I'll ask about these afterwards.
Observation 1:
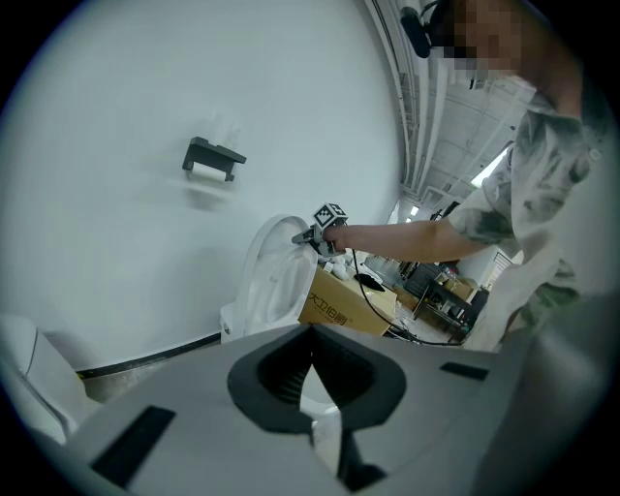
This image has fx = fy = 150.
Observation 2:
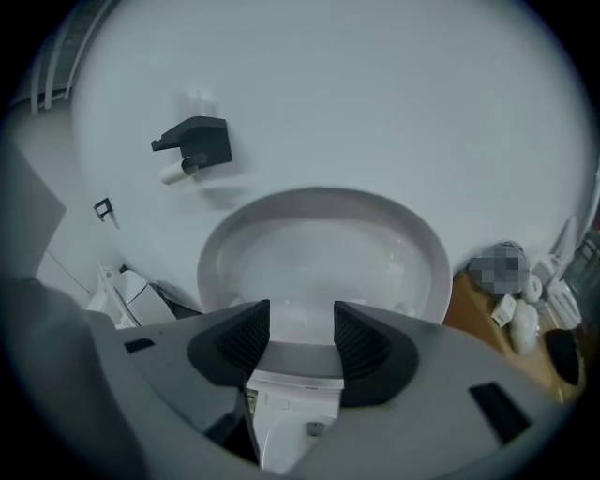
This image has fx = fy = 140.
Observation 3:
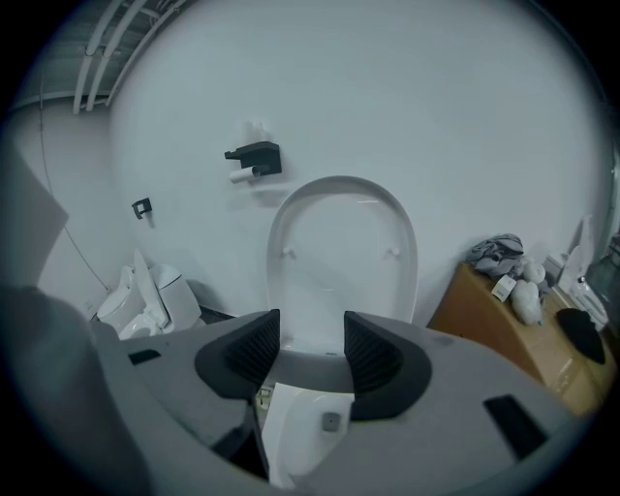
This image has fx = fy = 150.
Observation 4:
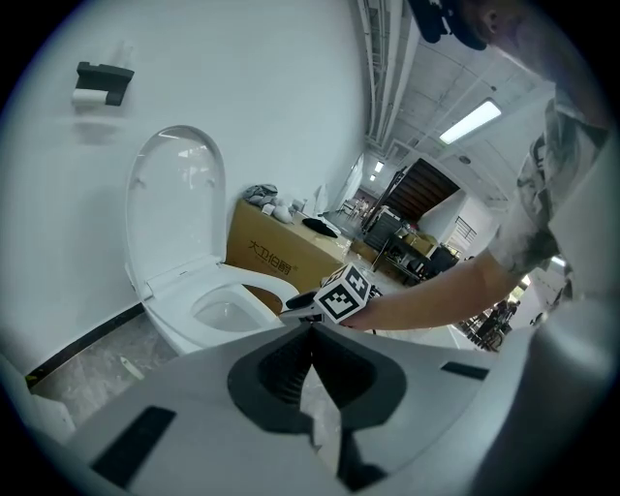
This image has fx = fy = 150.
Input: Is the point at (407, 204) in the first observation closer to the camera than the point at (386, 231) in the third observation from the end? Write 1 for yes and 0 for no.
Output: 0
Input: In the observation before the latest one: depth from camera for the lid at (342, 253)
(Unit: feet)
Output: 1.2
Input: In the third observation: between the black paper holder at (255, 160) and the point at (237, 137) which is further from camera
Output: black paper holder at (255, 160)
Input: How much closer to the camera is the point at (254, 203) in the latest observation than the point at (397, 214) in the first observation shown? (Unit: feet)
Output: 13.0
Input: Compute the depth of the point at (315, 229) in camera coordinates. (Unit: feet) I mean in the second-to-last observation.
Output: 1.2
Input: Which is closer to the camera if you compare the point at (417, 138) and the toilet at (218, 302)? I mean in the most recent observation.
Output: toilet at (218, 302)
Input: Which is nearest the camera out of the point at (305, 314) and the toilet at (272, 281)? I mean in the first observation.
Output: toilet at (272, 281)
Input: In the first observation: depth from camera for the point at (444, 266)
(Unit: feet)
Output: 9.8
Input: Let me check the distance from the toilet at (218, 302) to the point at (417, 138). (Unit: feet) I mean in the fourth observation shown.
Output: 13.3
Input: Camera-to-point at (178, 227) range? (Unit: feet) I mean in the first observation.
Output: 1.4
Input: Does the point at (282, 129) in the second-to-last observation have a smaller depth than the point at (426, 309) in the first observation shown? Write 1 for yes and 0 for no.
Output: 1
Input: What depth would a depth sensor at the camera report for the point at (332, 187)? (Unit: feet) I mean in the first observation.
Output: 3.4
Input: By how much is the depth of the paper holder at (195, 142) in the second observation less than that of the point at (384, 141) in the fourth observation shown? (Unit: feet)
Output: 8.2
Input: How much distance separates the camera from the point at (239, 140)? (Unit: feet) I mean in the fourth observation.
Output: 2.2
